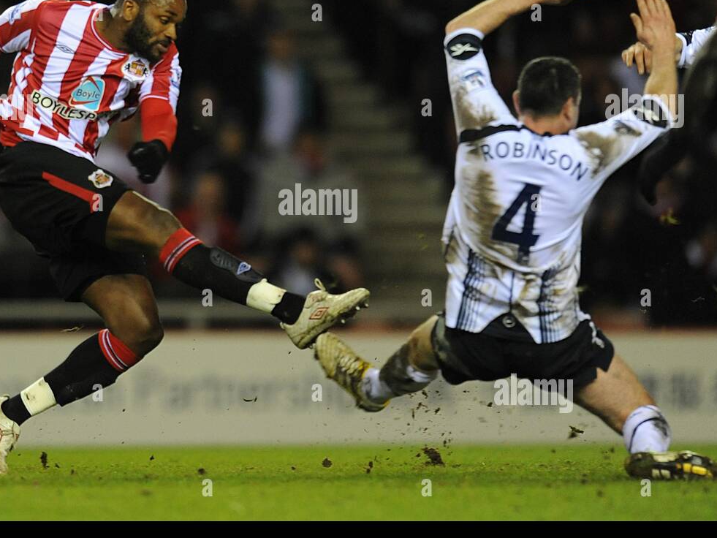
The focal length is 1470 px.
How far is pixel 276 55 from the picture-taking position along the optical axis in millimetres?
11649

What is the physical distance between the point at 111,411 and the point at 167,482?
3338 millimetres

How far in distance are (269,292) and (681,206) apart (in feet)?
16.6

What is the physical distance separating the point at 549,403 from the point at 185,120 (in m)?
3.53

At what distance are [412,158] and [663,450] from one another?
23.3 feet

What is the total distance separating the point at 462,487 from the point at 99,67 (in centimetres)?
244

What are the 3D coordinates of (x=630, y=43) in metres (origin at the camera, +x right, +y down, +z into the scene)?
(2.20, -1.83, 11.97)

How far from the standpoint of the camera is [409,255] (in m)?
12.3

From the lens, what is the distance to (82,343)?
6754mm

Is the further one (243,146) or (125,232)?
(243,146)

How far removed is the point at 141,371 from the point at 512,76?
3.57 meters

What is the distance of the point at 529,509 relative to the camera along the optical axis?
5.58 m

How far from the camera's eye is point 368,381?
666 cm

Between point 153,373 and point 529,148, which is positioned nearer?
point 529,148

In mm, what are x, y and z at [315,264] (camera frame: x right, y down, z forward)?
(-316, -35, 10802)

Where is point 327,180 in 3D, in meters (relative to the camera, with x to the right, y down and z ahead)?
(-0.24, -0.70, 11.54)

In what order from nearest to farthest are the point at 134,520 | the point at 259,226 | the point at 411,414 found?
the point at 134,520
the point at 411,414
the point at 259,226

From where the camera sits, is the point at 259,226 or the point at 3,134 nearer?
the point at 3,134

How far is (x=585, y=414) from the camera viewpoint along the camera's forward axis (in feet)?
31.7

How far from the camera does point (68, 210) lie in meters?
6.30

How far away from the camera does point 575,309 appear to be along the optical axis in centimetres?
613

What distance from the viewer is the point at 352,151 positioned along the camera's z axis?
42.8 feet

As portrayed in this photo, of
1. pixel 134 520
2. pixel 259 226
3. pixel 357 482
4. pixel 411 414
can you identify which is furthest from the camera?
pixel 259 226
